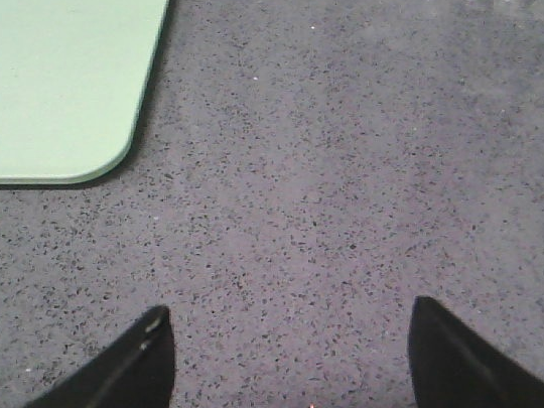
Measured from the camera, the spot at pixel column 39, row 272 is 27.8 cm away.
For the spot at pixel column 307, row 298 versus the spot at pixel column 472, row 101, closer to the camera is the spot at pixel column 307, row 298.
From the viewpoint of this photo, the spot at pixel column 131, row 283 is 27.2 cm away.
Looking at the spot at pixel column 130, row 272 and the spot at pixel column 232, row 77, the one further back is the spot at pixel column 232, row 77.
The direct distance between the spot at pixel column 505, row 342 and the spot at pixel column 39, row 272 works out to 24.7 cm.
